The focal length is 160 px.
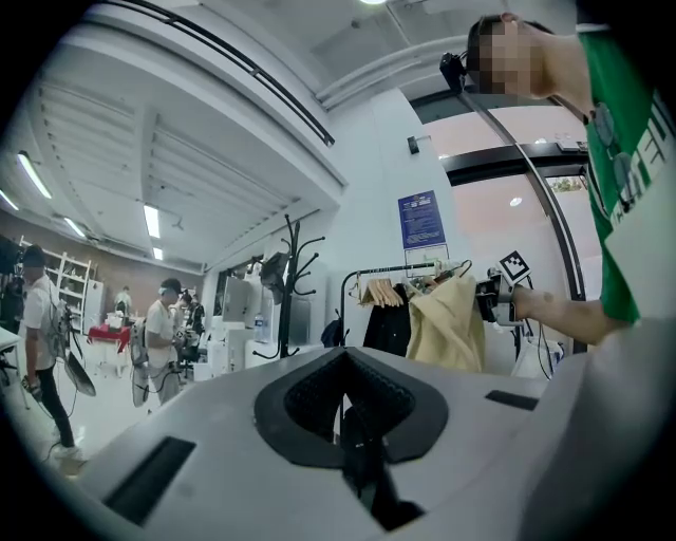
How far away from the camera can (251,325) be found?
1.302 meters

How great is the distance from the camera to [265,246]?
7.932 ft

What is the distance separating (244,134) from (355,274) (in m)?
1.266

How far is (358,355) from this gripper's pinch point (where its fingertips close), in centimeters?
1.6

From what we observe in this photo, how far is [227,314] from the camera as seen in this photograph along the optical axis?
1258 millimetres

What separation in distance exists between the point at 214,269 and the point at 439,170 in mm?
5715

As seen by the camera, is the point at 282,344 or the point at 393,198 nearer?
the point at 282,344

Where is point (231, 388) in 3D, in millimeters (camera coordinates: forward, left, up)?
(54, 49, -54)

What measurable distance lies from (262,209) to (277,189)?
531mm

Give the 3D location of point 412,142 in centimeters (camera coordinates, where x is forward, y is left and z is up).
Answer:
(120.1, -69.3, 122.0)

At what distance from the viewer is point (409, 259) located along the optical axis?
3.572 ft

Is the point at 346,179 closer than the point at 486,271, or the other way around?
the point at 486,271

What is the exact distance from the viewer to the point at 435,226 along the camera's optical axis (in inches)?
40.28

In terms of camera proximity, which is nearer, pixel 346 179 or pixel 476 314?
pixel 476 314

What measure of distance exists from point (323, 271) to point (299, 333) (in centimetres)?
55.4

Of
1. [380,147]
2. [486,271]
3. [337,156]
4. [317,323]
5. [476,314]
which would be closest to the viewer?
[476,314]

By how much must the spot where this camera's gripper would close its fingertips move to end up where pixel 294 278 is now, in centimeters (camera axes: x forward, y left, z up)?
(67.7, 23.8, 1.0)

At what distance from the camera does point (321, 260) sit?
5.247 feet

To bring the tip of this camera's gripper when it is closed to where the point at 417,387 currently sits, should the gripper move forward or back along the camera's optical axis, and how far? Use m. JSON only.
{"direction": "back", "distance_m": 0.053}

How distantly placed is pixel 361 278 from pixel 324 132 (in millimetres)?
2255

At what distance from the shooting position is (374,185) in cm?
143.7

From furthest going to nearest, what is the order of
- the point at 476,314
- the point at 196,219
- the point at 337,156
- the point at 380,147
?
the point at 196,219 → the point at 337,156 → the point at 380,147 → the point at 476,314

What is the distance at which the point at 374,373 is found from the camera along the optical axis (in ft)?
0.251

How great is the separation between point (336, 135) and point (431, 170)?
1822 mm

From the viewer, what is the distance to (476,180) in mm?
1165

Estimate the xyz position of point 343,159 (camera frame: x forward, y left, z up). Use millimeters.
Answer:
(1834, -53, 1447)

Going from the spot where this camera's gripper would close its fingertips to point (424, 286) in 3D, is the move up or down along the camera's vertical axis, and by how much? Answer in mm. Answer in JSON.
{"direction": "down", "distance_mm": 47}
